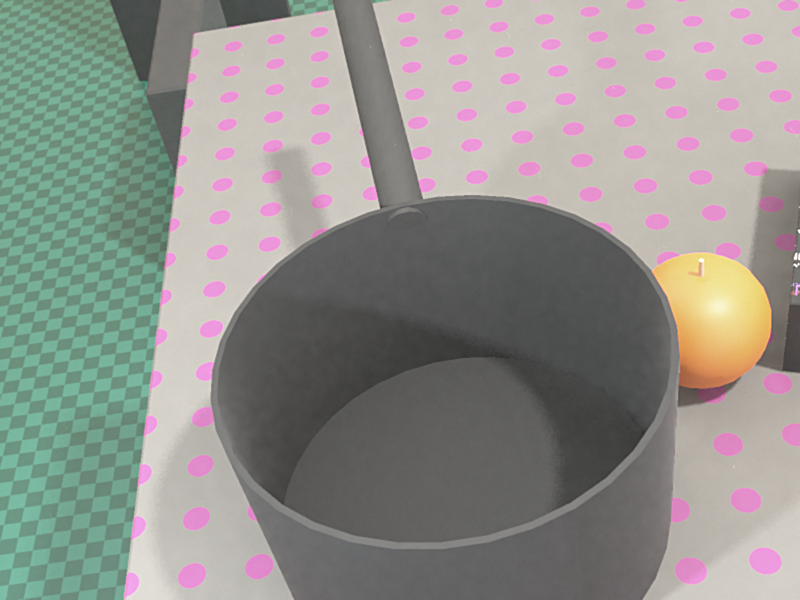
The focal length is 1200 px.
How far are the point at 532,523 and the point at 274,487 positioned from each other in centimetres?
18.5

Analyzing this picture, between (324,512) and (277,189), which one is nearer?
(324,512)

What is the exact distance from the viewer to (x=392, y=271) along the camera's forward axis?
1.988 ft

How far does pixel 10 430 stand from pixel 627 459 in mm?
1495

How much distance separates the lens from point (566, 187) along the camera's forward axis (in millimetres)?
748

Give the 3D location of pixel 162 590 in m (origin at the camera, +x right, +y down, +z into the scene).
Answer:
(-0.116, 0.142, 0.584)

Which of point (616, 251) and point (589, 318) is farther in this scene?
point (589, 318)

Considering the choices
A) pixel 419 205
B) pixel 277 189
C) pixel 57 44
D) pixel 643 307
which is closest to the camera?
pixel 643 307

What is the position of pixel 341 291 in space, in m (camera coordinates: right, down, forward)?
(-0.029, -0.004, 0.600)

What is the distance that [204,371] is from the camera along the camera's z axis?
684 mm

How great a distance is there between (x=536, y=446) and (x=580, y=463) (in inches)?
0.97

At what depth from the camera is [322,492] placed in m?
0.606

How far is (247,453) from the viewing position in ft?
1.801

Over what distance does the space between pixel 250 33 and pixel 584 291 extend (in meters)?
0.454

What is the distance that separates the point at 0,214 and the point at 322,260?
1.732m

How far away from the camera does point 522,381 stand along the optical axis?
637 mm

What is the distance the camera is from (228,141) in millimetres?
837

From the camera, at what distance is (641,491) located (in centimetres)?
47.7

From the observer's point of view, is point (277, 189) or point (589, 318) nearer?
point (589, 318)

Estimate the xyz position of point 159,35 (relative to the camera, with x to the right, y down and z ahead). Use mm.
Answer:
(-343, -378, 1712)

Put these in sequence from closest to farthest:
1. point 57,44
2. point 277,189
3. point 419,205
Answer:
point 419,205, point 277,189, point 57,44

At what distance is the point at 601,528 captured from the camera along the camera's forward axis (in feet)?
1.530

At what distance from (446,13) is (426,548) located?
0.561m
